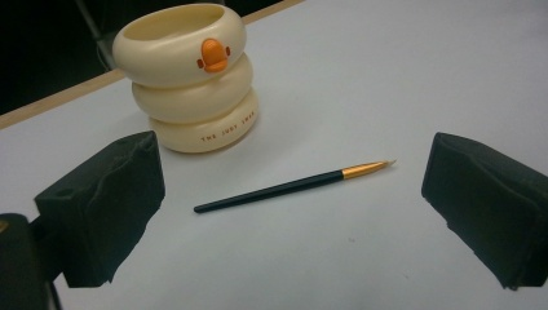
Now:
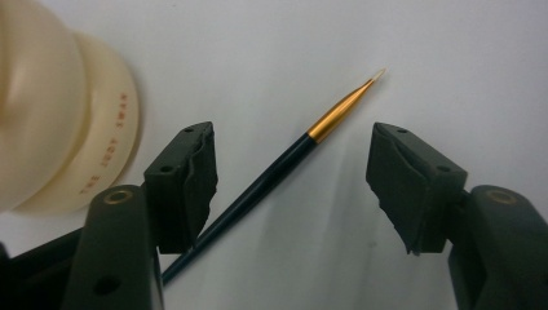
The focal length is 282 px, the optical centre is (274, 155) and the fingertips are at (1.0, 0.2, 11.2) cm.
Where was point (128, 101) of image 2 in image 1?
[252, 117]
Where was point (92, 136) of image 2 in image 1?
[226, 119]
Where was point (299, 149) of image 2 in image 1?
[330, 177]
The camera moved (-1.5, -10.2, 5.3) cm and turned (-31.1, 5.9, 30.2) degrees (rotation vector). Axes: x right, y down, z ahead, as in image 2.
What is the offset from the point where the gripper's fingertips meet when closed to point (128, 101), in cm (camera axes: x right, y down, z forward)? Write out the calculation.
Match in image 1: (252, 117)
Lens distortion: small
With the camera's turn undone = (252, 117) rotated by (31.1, -5.9, -30.2) degrees = (146, -33)
Parallax in y = -33 - 101 = -134 px
Pixels from centre = -33 - 155 = -188 px
Depth = (focal length * move down - pixels from centre * move ahead) / parallax = (282 * (-10.2) - (-188) * 5.3) / (-134) = (-2876.4 - (-996.4)) / (-134) = -1880 / (-134) = 14.0 cm
Right of the camera = (x - centre x) * depth / focal length = (128 - 274) * 14.0 / 282 = -7.2 cm
Down from the camera = (y - centre y) * depth / focal length = (101 - 155) * 14.0 / 282 = -2.7 cm
Offset = (right, down, depth) - fingertips = (-7.2, -2.7, 14.0) - (1.0, 0.2, 11.2) = (-8.2, -2.9, 2.8) cm
Would closing now pinch that exact spot? no
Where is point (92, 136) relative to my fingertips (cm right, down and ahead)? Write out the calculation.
Match in image 1: (226, 119)
Lens distortion: small
With the camera's turn undone = (226, 119) rotated by (31.1, -5.9, -30.2) degrees = (120, -13)
Parallax in y = -13 - 136 = -149 px
Pixels from centre = -13 - 155 = -168 px
Depth = (focal length * move down - pixels from centre * move ahead) / parallax = (282 * (-10.2) - (-168) * 5.3) / (-149) = (-2876.4 - (-890.4)) / (-149) = -1986 / (-149) = 13.3 cm
Right of the camera = (x - centre x) * depth / focal length = (92 - 274) * 13.3 / 282 = -8.6 cm
Down from the camera = (y - centre y) * depth / focal length = (136 - 155) * 13.3 / 282 = -0.9 cm
Offset = (right, down, depth) - fingertips = (-8.6, -0.9, 13.3) - (1.0, 0.2, 11.2) = (-9.6, -1.1, 2.1) cm
Would closing now pinch that exact spot? no
